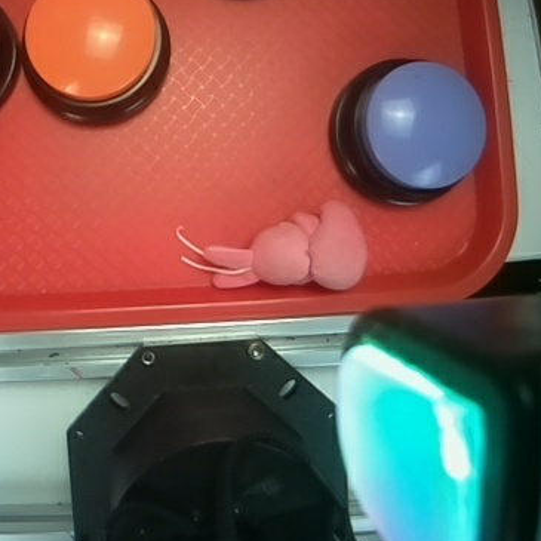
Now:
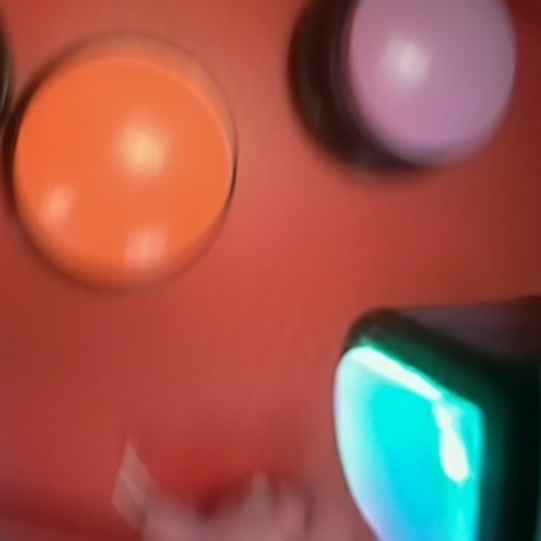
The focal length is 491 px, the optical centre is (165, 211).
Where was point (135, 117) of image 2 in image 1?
[87, 10]
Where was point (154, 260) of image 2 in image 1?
[132, 83]
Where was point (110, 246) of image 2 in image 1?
[102, 85]
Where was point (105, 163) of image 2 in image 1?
[80, 41]
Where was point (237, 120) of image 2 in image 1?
[159, 1]
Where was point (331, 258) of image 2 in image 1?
[261, 58]
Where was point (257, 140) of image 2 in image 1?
[177, 7]
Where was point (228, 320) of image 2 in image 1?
[210, 124]
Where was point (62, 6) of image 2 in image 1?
out of view
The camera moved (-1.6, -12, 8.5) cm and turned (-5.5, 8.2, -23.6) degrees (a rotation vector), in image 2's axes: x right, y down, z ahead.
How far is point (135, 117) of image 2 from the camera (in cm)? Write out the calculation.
Match in image 1: (87, 10)
Lens distortion: small
With the camera's turn undone = (87, 10) rotated by (5.5, -8.2, 23.6) degrees = (114, -82)
Shift in y = -82 − 117 = -199 px
Pixels from centre = -82 − 211 = -293 px
Depth = (focal length × move down − pixels from centre × move ahead) / shift = (491 × (-12) − (-293) × 8.5) / (-199) = (-5892 − (-2490.5)) / (-199) = -3401.5 / (-199) = 17.1 cm
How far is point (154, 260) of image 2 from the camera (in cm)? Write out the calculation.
Match in image 1: (132, 83)
Lens distortion: small
With the camera's turn undone = (132, 83) rotated by (5.5, -8.2, 23.6) degrees = (127, 13)
Shift in y = 13 − 260 = -247 px
Pixels from centre = 13 − 211 = -198 px
Depth = (focal length × move down − pixels from centre × move ahead) / shift = (491 × (-12) − (-198) × 8.5) / (-247) = (-5892 − (-1683)) / (-247) = -4209 / (-247) = 17.0 cm
